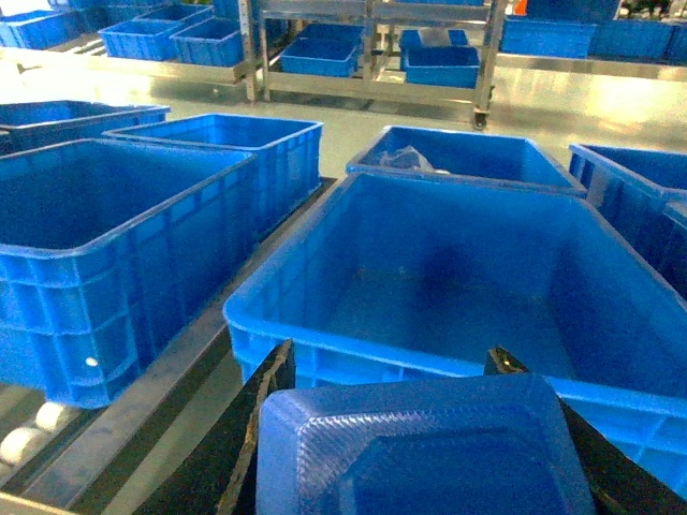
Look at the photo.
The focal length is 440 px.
Q1. Need the farther of point (631, 342) and point (601, 241) from the camera. Format: JSON
A1. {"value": "point (601, 241)"}

Q2. what is the distance from camera to point (592, 231) minus the distance to point (585, 449)
[centimeters] Format: JSON
A2. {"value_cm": 42.9}

Q3. Estimate depth: point (381, 497). [centimeters] Format: JSON
A3. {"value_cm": 5.5}

Q4. How far does point (191, 265) lie from the point of view of this shot in centimeters? Format: JSON
A4. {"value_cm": 51.3}

Q5. What distance separates point (257, 476) from the camera in centimeters? Format: JSON
A5. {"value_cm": 6.2}

